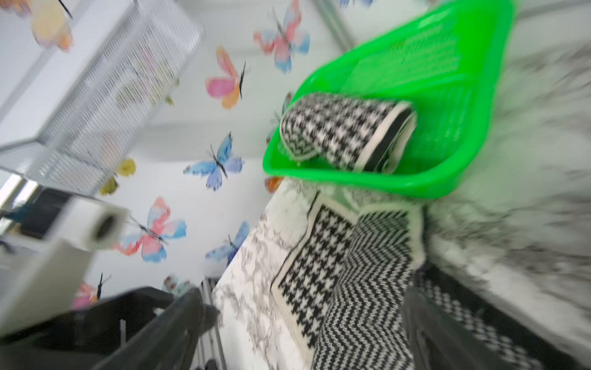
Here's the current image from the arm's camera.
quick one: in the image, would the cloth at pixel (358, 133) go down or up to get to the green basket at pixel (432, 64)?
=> up
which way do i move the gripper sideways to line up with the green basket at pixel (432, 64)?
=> right
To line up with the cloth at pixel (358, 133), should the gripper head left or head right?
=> right
